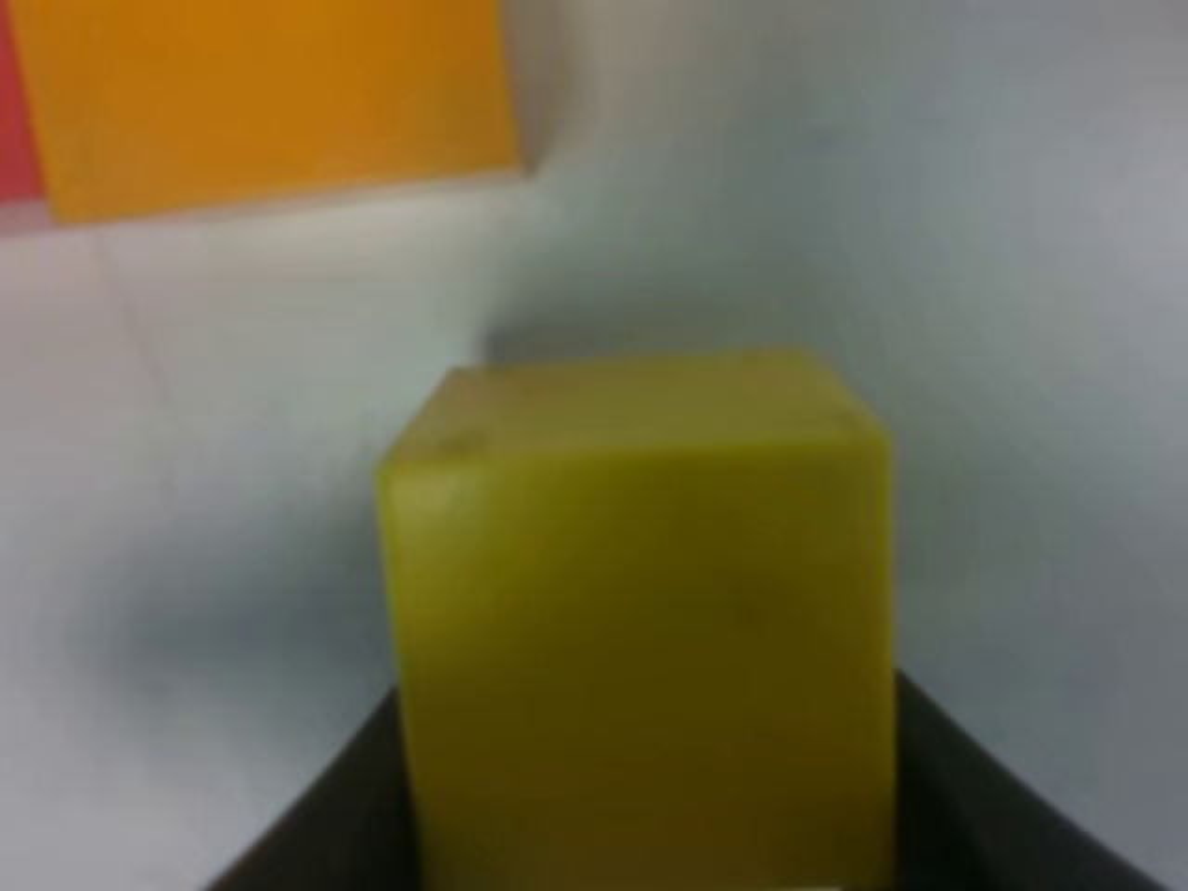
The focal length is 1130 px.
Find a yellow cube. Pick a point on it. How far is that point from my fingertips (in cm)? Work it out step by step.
Where the fingertips would meet: pixel (621, 728), depth ≈ 12.0 cm
Yellow cube: pixel (641, 615), depth ≈ 8.8 cm
Forward = object depth − fingertip depth = 8.8 − 12.0 = -3.2 cm
Right of the fingertips ≈ 0.1 cm
Down from the fingertips ≈ -1.7 cm
Total distance = √(forward² + right² + down²) = √((-3.2)² + 0.1² + (-1.7)²) = 3.6 cm
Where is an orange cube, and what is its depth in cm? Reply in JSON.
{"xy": [281, 95], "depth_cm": 9.9}
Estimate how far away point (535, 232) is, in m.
0.141
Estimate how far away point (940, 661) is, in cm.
14.9
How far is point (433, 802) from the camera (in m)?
0.093
